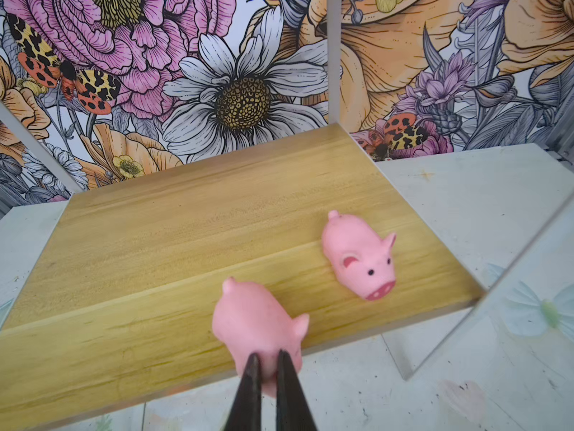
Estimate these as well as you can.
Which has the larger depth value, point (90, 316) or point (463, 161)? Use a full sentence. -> In this photo, of point (90, 316) and point (463, 161), the more distant one is point (463, 161).
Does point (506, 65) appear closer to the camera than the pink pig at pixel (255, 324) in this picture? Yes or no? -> No
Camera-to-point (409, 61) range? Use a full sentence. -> Along the camera's viewing axis, point (409, 61) is 15.8 inches out.
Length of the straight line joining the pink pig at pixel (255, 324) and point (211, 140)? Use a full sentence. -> The Euclidean distance from the pink pig at pixel (255, 324) to point (211, 140) measures 17.3 inches.
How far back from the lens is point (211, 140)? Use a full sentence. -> Relative to the camera, point (211, 140) sits at a depth of 18.6 inches.
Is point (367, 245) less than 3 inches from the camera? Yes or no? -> No
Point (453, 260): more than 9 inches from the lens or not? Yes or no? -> No
